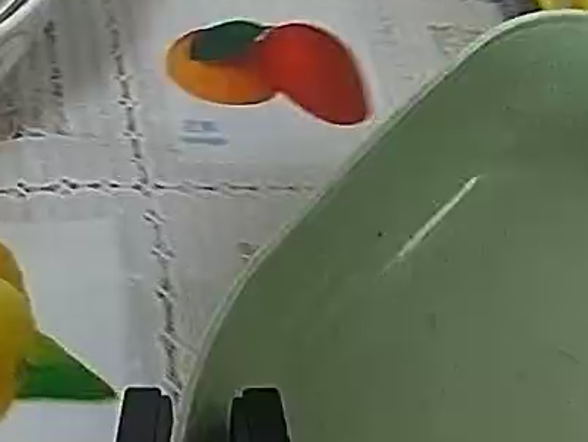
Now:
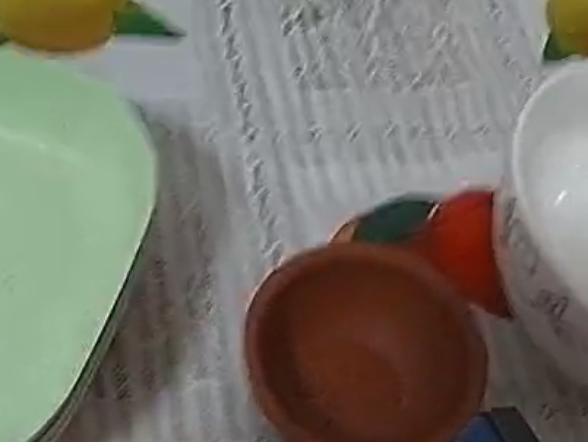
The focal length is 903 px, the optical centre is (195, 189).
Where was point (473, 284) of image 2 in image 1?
out of view
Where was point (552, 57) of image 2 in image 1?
hidden
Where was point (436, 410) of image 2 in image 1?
out of view
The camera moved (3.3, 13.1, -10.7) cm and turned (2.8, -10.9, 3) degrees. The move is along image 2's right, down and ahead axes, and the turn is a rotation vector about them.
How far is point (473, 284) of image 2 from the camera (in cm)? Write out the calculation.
In image 1: out of view, so can't triangulate
Depth by eye ≈ 29.3 cm
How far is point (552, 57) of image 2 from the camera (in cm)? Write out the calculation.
In image 1: hidden, so can't triangulate
Depth by eye ≈ 37.1 cm
